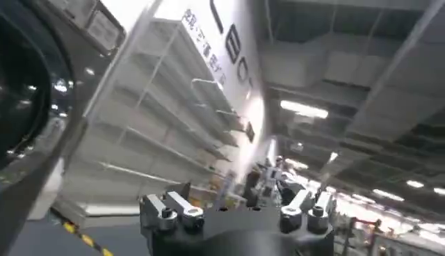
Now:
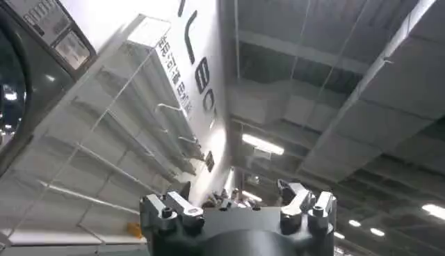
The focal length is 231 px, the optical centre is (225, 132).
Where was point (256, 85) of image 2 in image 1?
[291, 46]
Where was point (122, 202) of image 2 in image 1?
[172, 177]
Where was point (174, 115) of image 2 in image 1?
[209, 88]
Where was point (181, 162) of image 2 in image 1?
[221, 135]
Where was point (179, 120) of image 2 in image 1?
[215, 93]
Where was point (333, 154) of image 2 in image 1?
[385, 110]
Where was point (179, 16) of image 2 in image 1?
out of view
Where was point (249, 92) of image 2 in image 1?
[285, 54]
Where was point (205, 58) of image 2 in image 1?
[234, 25]
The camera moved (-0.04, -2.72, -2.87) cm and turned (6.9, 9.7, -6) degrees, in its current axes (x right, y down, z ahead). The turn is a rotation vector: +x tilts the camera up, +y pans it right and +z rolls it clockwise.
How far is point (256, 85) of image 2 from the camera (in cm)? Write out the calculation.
In image 1: (291, 46)
Lens distortion: small
With the camera's turn undone = (291, 46) rotated by (-6.9, -9.7, 6) degrees = (255, 84)
Shift in x = 255 - 256 = -1 px, too small to triangulate
Estimated depth ≈ 488.7 cm
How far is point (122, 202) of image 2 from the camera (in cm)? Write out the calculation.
In image 1: (172, 177)
Lens distortion: small
With the camera's turn undone = (172, 177) rotated by (-6.9, -9.7, 6) degrees = (120, 202)
Shift in x = 120 - 122 = -2 px, too small to triangulate
Estimated depth ≈ 290.4 cm
